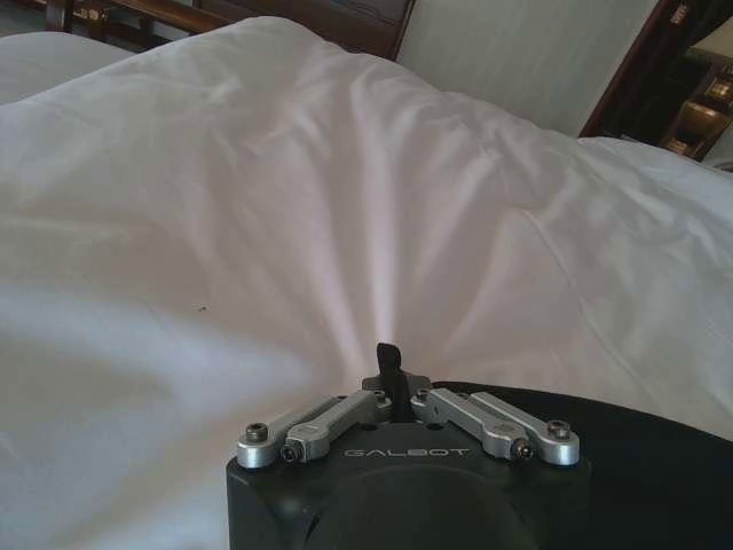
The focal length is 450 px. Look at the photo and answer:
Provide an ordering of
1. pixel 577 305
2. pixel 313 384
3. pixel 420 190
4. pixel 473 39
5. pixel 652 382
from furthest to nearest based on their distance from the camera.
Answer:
1. pixel 473 39
2. pixel 420 190
3. pixel 577 305
4. pixel 652 382
5. pixel 313 384

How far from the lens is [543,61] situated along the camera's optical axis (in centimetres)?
313.8

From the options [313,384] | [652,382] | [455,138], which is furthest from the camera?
[455,138]

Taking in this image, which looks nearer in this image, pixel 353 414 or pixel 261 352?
pixel 353 414

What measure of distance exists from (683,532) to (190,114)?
437 mm

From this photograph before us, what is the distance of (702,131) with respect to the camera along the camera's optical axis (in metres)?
2.09

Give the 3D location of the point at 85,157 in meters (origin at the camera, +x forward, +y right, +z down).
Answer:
(0.273, -0.172, -0.075)

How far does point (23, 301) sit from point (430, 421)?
16.3 cm

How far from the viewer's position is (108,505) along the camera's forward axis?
0.483 feet

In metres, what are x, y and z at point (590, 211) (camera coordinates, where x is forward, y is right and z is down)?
(0.656, 0.323, -0.102)

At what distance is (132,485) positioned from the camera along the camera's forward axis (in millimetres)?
156

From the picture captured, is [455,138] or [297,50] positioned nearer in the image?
[455,138]

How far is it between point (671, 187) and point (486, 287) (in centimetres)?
105.7

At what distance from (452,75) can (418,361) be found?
332.8 centimetres

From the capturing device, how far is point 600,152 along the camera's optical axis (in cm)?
123.0

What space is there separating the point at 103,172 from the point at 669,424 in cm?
36.6

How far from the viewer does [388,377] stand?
0.682 ft

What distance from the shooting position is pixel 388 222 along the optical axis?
38.9 cm

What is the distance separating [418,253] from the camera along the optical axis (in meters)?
0.36

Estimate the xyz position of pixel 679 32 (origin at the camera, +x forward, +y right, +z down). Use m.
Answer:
(2.890, 2.002, -1.601)

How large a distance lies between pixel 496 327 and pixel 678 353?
0.19m

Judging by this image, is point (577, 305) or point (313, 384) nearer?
point (313, 384)

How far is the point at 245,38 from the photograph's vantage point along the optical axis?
79.3cm
